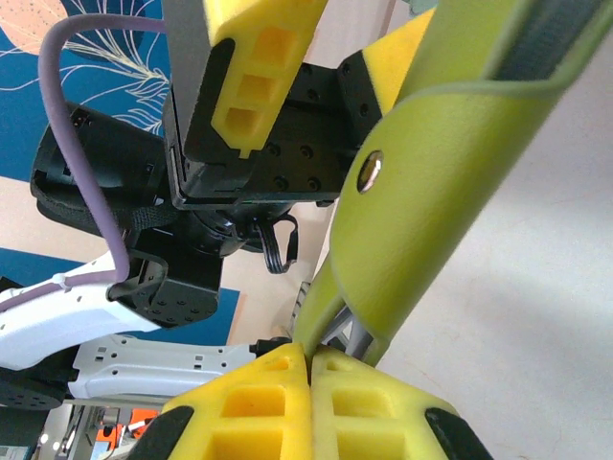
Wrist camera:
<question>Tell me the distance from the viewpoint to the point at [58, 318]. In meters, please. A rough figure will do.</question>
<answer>I'd say 0.29 meters.</answer>
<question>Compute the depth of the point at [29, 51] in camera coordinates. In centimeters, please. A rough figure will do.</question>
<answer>59 centimeters from the camera.</answer>
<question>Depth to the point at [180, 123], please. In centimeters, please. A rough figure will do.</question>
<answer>Looks like 11 centimeters.</answer>
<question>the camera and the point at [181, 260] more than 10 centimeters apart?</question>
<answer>Yes.</answer>
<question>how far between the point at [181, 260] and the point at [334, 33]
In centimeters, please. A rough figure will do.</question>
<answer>About 63 centimeters, straight-line.</answer>
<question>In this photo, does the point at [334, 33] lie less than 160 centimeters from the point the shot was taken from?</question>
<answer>Yes.</answer>
